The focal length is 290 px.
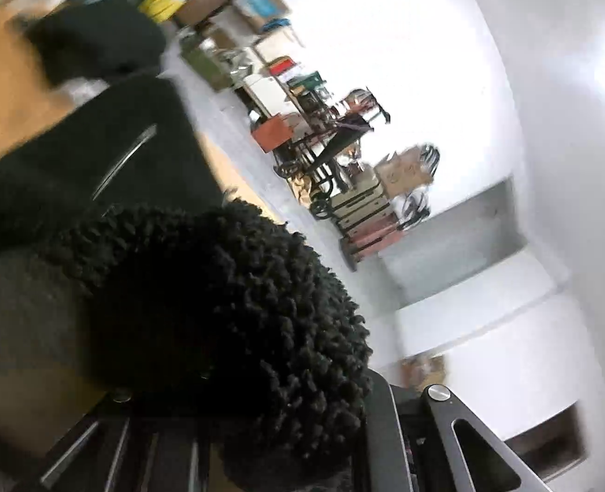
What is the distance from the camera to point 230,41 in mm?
1679

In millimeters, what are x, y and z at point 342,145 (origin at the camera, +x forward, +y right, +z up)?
(2099, 316, 770)

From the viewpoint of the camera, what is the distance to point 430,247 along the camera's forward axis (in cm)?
396.2

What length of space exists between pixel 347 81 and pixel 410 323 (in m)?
3.205

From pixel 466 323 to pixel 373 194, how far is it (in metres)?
2.171

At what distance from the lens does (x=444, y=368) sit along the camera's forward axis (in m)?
3.126

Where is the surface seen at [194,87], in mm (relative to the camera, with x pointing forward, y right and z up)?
(1617, -705, 1072)

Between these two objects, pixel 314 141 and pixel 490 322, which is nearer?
pixel 314 141

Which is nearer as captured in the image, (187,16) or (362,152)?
(187,16)

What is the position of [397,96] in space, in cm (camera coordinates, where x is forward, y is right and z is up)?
(237.5, 93.4, 142.1)

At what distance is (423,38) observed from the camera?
1.975 metres

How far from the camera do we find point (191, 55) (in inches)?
62.58

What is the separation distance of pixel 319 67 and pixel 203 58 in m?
1.040

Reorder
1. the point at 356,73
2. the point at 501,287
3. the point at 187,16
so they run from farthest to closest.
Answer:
the point at 501,287
the point at 356,73
the point at 187,16

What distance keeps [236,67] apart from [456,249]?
373.8 cm

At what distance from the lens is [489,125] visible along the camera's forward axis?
251.4 centimetres

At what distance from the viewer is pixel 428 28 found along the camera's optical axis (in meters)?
1.895

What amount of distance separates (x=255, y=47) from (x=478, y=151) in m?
2.609

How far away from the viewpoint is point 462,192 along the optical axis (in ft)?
10.206

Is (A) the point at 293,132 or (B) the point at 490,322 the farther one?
(B) the point at 490,322

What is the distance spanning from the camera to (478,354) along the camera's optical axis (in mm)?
2970

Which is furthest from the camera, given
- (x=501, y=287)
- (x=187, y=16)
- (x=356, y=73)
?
(x=501, y=287)

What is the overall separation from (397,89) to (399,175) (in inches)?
34.65
